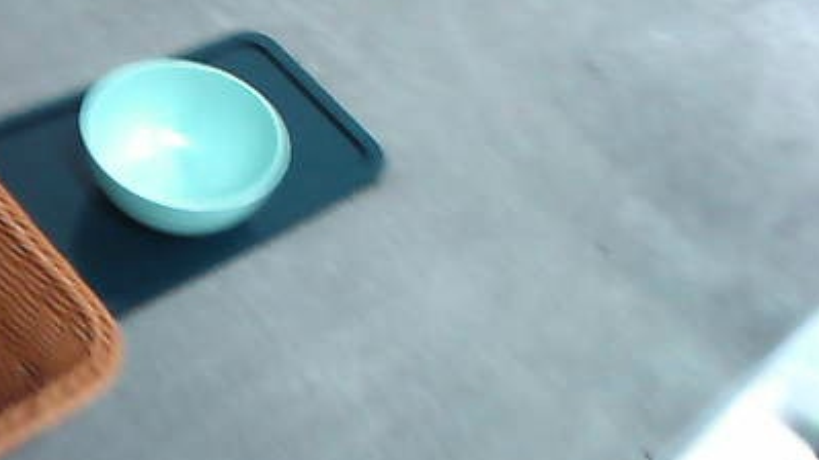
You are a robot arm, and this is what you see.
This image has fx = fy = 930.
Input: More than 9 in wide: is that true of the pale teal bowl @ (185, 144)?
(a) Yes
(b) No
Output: b
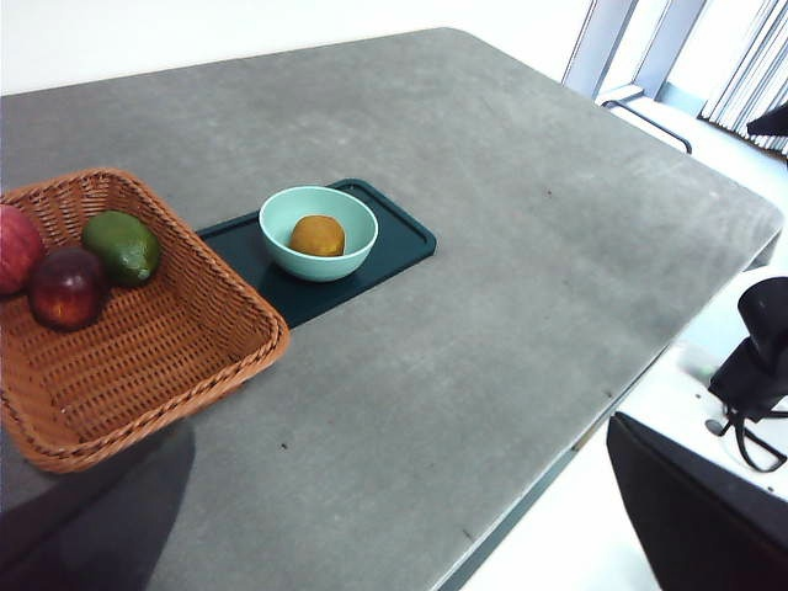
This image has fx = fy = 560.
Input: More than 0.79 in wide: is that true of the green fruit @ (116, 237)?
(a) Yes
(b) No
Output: a
